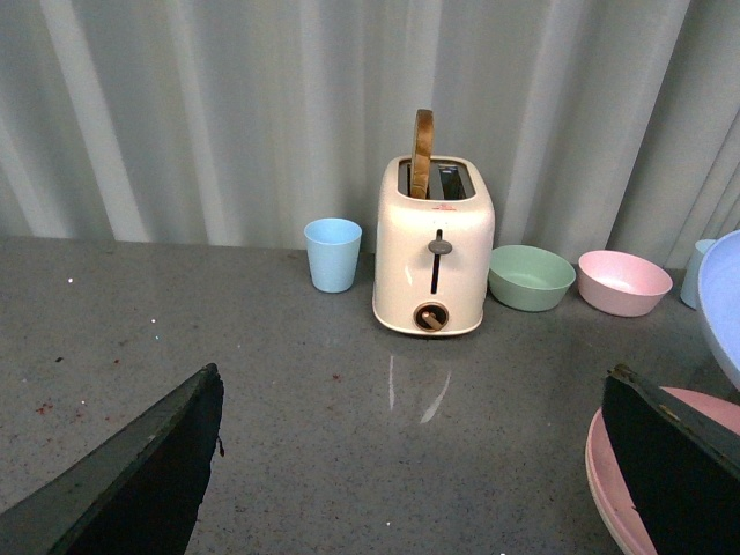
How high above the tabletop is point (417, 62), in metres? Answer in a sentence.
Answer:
Its height is 0.293 m.
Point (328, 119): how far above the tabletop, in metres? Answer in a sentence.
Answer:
It's 0.215 m up.
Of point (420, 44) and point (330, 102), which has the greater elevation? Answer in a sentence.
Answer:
It's point (420, 44).
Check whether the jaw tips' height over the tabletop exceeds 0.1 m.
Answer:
yes
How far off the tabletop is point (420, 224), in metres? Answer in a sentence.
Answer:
It's 0.156 m up.
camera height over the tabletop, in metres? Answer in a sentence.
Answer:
The camera is at 0.349 m.
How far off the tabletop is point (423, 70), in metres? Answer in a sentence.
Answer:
It's 0.282 m up.
